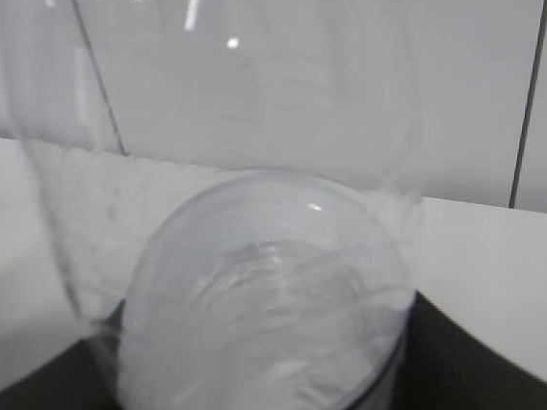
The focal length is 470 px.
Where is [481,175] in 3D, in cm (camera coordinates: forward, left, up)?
(38.5, -16.9, 2.4)

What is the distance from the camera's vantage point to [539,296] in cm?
29.5

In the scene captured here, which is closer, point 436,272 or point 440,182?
point 436,272

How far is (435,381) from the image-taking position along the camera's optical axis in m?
0.073

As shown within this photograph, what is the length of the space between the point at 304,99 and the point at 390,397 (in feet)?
1.130

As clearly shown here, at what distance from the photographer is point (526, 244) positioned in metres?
0.334

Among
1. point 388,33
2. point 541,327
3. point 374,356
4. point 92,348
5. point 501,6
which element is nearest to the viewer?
point 92,348

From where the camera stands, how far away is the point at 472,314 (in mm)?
292

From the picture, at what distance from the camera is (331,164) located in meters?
0.434

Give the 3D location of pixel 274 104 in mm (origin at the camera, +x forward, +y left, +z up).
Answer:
(432, -1, 93)

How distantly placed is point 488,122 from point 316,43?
0.485 ft

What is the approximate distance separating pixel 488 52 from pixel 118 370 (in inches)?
13.22

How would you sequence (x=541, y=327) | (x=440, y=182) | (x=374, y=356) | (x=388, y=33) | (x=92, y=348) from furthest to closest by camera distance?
(x=440, y=182) > (x=388, y=33) > (x=541, y=327) > (x=374, y=356) > (x=92, y=348)

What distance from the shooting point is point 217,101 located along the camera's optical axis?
46.0 centimetres

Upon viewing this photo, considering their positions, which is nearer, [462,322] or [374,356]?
[374,356]

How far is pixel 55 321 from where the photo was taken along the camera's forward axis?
0.339m

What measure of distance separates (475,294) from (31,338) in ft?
0.975

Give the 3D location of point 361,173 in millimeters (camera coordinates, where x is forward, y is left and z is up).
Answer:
(423, -79, 28)

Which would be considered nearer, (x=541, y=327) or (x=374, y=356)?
(x=374, y=356)

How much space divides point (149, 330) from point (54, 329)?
0.278m

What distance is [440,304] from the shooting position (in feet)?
0.989

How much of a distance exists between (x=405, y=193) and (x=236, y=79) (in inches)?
7.32

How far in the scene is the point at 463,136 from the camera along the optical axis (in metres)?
0.374
